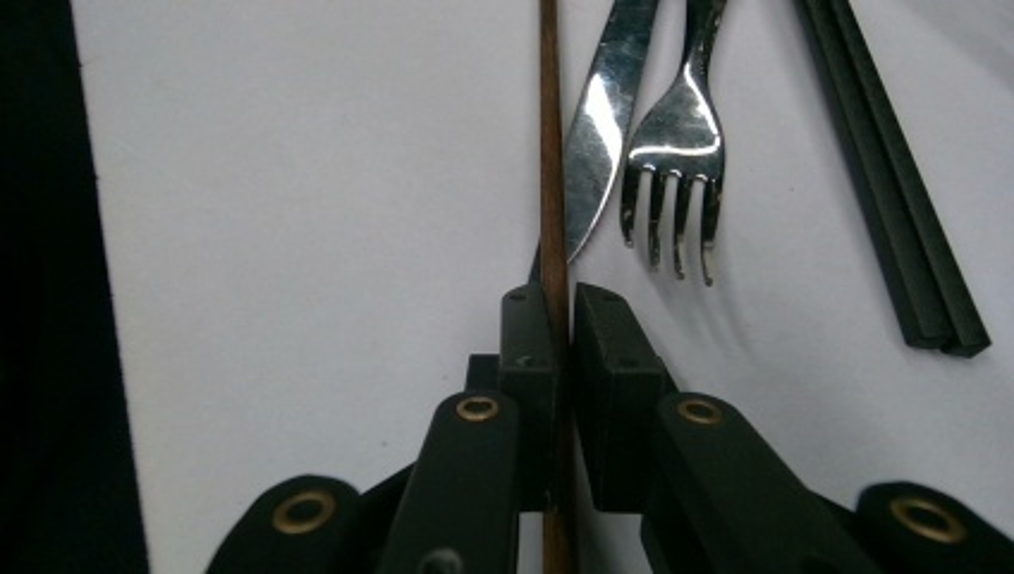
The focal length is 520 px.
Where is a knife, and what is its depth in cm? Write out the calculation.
Pixel: (603, 118)
Endpoints: (573, 120), (626, 133)
Span in pixels = √((626 − 573)² + (133 − 120)²) = 55 px
Physical span ≈ 1.5 cm
Distance = focal length × physical span / span in pixels = 520 × 1.5 / 55 = 14.2 cm
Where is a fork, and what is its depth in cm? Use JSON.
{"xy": [675, 144], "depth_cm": 13.0}
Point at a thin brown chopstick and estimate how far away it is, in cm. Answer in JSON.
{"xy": [551, 144], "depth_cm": 13.4}
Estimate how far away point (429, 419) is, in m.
0.110
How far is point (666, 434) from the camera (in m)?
0.064
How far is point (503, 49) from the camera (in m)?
0.154
